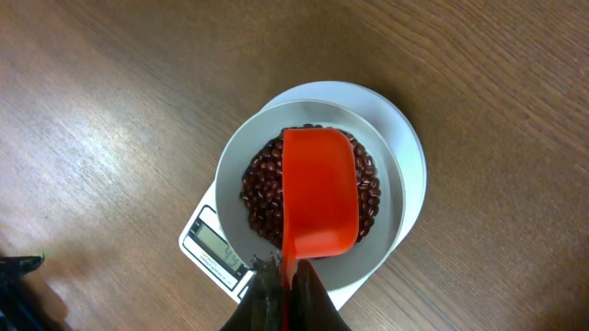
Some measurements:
How much larger is the depth of the point at (184, 277) than that of the point at (321, 45)? No need to be exact. Reply in plain English.
=> The depth offset of the point at (184, 277) relative to the point at (321, 45) is 52 millimeters.
How much larger is the depth of the point at (298, 29) than that of the point at (253, 291)? No need to be exact. Reply in plain English.
=> The depth offset of the point at (298, 29) relative to the point at (253, 291) is 193 millimeters.
How much larger is the depth of the point at (198, 141) than that of the point at (571, 193)? No need to be exact. Reply in plain English.
=> The depth offset of the point at (198, 141) relative to the point at (571, 193) is 80 millimeters.
Are the camera and the point at (402, 85) separated by more than 400 millimeters?
=> No
